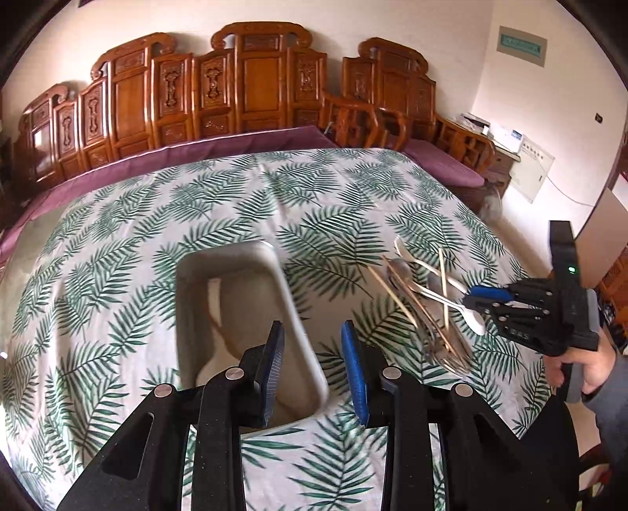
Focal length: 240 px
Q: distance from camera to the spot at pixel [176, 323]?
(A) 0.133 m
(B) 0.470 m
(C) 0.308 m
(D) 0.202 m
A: D
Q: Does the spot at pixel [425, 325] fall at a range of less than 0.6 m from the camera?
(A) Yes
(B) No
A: A
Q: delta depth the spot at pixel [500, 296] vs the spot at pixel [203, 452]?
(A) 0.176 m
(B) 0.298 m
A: A
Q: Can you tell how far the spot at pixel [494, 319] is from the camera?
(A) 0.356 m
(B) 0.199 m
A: B
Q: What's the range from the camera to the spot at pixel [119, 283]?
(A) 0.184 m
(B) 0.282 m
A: B
